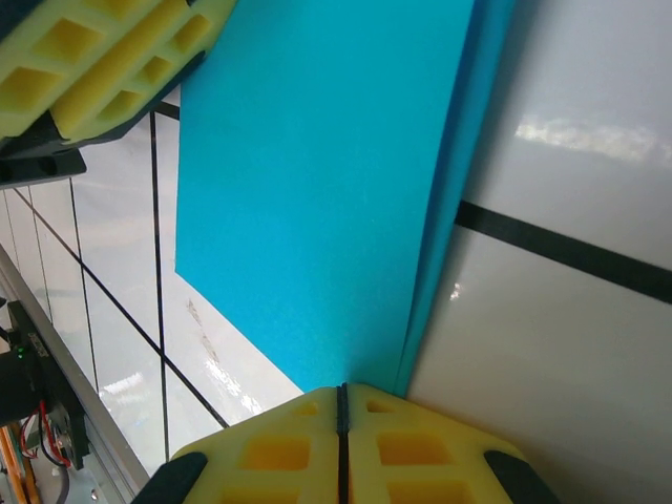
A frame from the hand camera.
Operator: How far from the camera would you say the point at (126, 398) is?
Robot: 8.9 inches
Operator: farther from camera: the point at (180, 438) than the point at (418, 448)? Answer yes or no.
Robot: Yes
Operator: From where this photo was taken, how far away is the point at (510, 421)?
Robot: 2.7 inches
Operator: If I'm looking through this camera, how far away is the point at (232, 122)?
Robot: 4.0 inches
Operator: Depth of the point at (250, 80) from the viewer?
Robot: 3.7 inches
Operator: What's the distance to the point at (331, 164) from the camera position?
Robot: 3.2 inches
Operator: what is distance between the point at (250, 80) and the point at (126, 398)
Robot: 7.9 inches
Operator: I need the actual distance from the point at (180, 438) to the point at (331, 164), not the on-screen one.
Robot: 6.1 inches
